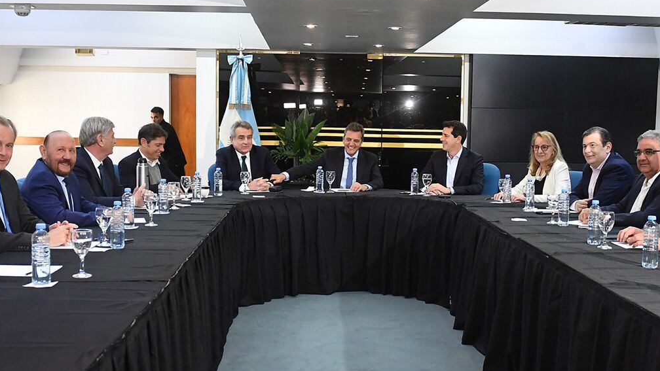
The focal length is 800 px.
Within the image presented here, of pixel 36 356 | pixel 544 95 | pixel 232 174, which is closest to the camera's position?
pixel 36 356

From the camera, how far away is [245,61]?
9412 mm

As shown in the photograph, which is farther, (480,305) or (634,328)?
(480,305)

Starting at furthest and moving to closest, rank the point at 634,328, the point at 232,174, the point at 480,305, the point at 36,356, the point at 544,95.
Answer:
the point at 544,95 > the point at 232,174 > the point at 480,305 > the point at 634,328 > the point at 36,356

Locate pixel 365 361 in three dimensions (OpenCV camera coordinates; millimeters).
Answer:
(200, 982, 4431)

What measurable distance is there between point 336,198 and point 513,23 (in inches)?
164

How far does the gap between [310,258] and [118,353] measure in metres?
4.07

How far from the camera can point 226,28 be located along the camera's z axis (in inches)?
365

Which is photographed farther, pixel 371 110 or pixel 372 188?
pixel 371 110

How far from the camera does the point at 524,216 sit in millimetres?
5146

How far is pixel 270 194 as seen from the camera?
6290 mm

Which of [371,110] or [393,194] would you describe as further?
[371,110]

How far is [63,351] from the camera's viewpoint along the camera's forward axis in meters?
1.98

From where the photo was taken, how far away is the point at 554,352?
3508 mm

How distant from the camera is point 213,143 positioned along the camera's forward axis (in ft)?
31.6

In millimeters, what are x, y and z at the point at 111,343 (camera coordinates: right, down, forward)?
(-567, 413, 2090)

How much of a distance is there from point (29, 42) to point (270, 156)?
3.84m

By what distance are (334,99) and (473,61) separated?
1.75 metres

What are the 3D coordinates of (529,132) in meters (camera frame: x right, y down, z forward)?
(2.36, -0.63, 9.44)

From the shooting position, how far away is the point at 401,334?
5.03 metres

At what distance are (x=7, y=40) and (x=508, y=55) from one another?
18.8 feet

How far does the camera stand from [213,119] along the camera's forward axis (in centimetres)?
964

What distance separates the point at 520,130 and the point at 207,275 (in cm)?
616
